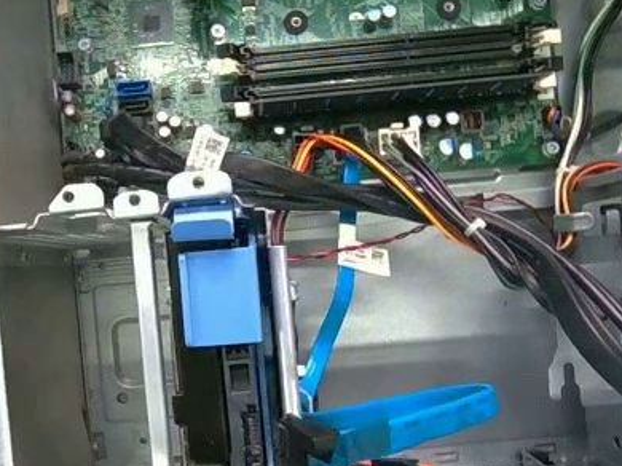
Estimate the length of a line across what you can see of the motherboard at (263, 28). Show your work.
True size ≈ 24.0 cm
Edge pixels: (55, 28), (555, 28)
Apparent size = 555 − 55 = 500 px
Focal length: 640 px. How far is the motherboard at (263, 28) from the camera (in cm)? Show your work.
Distance = focal length × true size / apparent size = 640 × 24.0 / 500 = 30.7 cm
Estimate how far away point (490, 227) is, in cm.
25.9
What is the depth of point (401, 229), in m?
0.274
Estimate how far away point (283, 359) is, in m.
0.184
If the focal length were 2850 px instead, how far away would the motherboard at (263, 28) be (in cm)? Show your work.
Distance = focal length × true size / apparent size = 2850 × 24.0 / 500 = 136.8 cm
